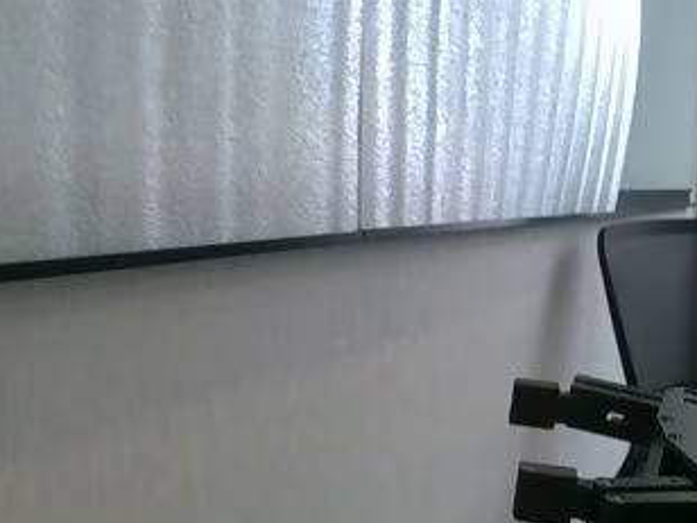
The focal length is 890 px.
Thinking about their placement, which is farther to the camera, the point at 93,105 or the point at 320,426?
the point at 320,426

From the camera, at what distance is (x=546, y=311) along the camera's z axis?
1.63 m

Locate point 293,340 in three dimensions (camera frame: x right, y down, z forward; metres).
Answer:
(-0.054, 0.078, 0.864)

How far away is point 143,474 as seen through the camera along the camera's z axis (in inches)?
26.80

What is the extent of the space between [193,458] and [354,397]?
0.29 m

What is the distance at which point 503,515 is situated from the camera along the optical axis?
1483 mm

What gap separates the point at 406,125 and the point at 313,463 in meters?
0.38

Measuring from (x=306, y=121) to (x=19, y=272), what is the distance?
0.35 metres

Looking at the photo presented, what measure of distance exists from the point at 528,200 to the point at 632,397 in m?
1.09

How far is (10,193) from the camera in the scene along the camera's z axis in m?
0.53

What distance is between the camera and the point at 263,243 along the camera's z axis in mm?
771

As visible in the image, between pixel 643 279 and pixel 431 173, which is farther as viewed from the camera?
pixel 643 279

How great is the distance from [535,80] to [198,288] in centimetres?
84.4

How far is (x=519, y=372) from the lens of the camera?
4.929 ft

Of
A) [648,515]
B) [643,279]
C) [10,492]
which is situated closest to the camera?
[648,515]

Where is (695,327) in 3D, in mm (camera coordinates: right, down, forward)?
(710, 137, 1836)

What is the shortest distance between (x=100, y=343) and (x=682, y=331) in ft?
4.77

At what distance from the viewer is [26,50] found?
21.09 inches

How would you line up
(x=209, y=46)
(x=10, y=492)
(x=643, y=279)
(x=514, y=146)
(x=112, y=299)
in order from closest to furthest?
1. (x=10, y=492)
2. (x=112, y=299)
3. (x=209, y=46)
4. (x=514, y=146)
5. (x=643, y=279)

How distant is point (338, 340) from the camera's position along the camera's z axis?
0.94m

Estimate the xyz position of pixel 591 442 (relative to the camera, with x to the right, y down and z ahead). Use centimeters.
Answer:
(54.3, 40.6, 197.9)

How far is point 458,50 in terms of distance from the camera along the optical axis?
111.5 cm
